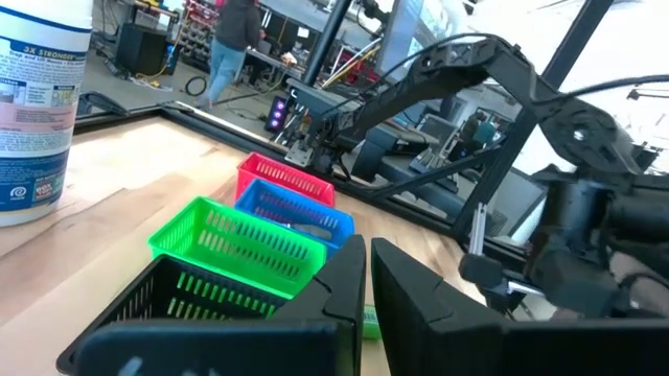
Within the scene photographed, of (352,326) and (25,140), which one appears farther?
(25,140)

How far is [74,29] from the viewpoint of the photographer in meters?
0.28

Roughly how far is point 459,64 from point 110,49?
380.1cm

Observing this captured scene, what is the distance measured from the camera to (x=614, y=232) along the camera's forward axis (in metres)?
0.32

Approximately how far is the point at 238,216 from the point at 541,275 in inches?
13.04

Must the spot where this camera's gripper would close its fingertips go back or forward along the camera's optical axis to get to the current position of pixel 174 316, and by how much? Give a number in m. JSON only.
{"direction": "forward", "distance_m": 0.194}

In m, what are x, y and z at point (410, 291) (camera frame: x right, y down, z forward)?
(0.015, 0.021, 0.069)

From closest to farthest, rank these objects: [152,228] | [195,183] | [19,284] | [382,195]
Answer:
[19,284], [152,228], [195,183], [382,195]

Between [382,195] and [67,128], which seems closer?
[67,128]

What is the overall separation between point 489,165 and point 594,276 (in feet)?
1.56

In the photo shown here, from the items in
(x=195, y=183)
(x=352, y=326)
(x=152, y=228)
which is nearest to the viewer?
(x=352, y=326)

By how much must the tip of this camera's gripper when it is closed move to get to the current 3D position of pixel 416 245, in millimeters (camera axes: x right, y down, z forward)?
(148, 90, 566)

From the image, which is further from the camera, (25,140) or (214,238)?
(214,238)

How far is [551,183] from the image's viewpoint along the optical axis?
35.8 cm

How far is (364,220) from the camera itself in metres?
0.68

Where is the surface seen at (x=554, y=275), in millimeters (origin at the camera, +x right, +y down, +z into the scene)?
(209, 81, 323)

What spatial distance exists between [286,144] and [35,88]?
53.8 centimetres

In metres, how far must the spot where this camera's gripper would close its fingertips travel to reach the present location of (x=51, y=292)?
0.30

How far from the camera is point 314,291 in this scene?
0.226 ft

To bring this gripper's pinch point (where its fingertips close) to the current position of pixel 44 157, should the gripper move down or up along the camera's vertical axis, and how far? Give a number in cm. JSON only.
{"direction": "up", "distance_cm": 5.1}

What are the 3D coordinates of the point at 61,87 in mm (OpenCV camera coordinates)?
(-241, -91, 292)

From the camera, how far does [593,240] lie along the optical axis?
1.100ft

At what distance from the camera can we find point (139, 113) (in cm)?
67.6

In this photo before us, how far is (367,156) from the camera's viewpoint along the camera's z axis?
906mm

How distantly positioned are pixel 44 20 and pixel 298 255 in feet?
1.02

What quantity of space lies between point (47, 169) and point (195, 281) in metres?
0.18

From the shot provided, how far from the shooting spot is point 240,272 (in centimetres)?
39.2
